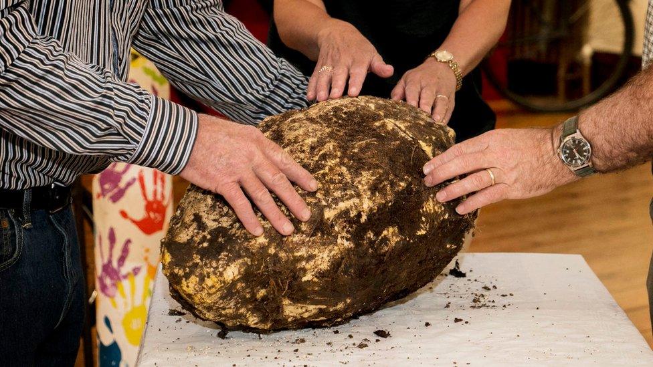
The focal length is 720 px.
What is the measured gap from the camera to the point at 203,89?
69.2 inches

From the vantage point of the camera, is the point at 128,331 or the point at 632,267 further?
the point at 632,267

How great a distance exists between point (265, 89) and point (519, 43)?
4.41 m

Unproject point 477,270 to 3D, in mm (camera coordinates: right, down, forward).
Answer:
(385, 222, 1831)

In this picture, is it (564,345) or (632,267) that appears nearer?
(564,345)

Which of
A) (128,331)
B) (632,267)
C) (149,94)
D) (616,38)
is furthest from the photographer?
(616,38)

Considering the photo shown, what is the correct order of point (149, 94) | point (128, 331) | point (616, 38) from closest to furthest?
point (149, 94), point (128, 331), point (616, 38)

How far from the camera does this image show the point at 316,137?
147 centimetres

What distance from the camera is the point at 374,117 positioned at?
5.04 feet

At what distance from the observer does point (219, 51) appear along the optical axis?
1.71 metres

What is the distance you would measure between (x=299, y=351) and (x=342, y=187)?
0.33 meters

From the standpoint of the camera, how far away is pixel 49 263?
145 centimetres

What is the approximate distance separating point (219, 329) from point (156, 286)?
12.1 inches

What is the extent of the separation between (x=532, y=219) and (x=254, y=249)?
9.50 ft

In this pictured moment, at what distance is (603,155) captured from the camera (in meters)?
1.46

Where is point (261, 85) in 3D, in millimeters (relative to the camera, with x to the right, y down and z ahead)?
(-157, -235, 1731)

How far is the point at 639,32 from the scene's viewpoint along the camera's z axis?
564 centimetres

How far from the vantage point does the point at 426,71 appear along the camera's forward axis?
1.76 m

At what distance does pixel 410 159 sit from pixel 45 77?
71 centimetres

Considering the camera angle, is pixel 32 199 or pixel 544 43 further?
pixel 544 43

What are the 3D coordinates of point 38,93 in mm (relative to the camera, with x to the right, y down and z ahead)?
(-462, -144, 1151)

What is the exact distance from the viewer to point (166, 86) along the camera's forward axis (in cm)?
238

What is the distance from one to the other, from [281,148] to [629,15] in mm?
4702
